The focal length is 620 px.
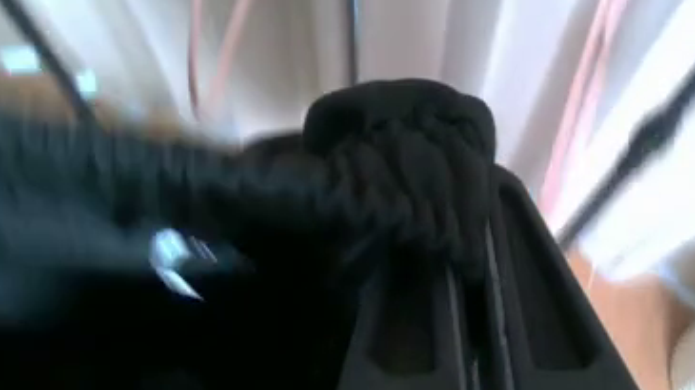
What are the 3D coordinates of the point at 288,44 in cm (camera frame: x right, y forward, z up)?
(-9.3, 104.8, 24.9)

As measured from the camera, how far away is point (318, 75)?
1002 millimetres

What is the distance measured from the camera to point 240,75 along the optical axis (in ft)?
3.58

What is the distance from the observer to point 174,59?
1188 mm

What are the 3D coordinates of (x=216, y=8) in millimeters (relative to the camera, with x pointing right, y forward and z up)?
(-190, 947, 276)

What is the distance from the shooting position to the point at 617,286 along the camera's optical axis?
4.289 ft

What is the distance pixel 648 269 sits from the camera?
1.32 m

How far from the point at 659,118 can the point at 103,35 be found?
42.99 inches

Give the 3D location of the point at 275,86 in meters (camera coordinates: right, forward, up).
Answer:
(-0.125, 1.143, 0.196)

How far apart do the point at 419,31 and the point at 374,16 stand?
80mm

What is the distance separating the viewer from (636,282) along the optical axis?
51.51 inches

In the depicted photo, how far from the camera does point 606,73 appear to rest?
788 millimetres

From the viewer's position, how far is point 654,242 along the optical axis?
1097mm

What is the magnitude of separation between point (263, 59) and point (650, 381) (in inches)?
39.07

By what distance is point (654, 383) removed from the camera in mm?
1217

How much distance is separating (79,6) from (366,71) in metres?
0.61

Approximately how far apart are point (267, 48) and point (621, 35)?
0.56 metres

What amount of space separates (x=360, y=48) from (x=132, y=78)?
0.71 m
